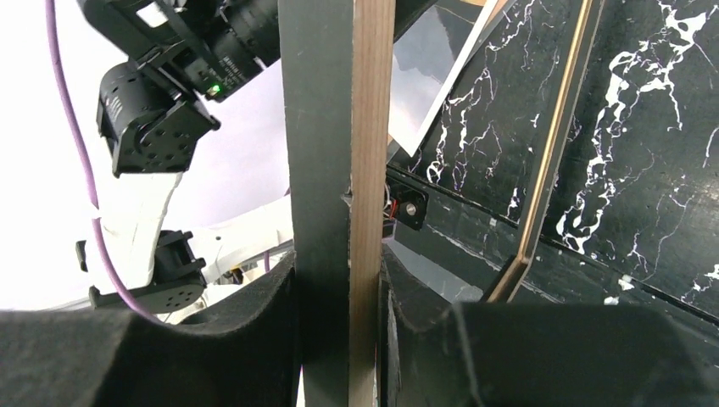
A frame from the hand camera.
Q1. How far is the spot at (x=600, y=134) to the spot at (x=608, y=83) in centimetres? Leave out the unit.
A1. 5

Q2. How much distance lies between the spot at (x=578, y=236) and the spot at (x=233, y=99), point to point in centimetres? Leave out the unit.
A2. 65

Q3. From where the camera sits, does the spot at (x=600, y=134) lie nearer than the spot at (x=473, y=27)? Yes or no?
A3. yes

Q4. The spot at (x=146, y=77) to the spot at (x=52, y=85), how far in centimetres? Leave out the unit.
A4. 41

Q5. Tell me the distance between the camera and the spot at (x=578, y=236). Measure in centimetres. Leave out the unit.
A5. 43

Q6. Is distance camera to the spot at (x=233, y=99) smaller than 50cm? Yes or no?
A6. no

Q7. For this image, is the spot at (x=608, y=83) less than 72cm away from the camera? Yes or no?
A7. yes

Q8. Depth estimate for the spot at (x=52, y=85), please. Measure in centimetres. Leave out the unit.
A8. 55

